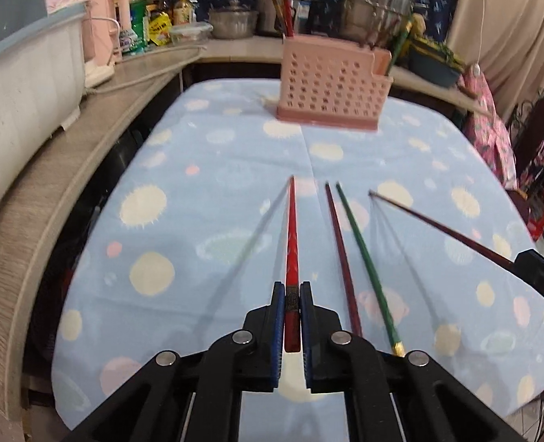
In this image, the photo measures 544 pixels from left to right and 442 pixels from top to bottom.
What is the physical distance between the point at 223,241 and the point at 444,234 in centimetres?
26.8

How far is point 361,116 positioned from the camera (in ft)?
1.261

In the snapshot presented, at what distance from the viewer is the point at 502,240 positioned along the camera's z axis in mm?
259

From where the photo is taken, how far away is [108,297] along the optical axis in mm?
196

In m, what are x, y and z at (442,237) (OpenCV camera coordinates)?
(0.213, 0.021, 0.260)

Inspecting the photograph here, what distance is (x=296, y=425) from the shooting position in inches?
5.57

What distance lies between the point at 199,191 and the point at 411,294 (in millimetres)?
258

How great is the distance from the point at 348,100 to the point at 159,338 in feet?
1.347

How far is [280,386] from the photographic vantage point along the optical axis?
0.163m

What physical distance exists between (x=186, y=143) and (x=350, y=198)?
0.802 ft

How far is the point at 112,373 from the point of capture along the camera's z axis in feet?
0.499

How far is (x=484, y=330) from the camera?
0.591ft

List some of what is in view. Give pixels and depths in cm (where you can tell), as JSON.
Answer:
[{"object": "bright red chopstick", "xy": [292, 236]}, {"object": "green chopstick", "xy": [367, 261], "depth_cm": 23.4}, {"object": "maroon chopstick", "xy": [342, 257], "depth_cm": 23.7}, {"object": "white tub", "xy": [11, 94]}, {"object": "counter", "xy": [68, 171]}]

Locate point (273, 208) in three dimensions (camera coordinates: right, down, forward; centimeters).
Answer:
(0.1, -1.4, 27.5)

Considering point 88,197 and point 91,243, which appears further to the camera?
point 88,197

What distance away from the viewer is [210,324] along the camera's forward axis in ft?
0.631

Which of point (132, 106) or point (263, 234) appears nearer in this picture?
point (263, 234)

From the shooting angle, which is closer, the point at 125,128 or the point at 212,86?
the point at 125,128
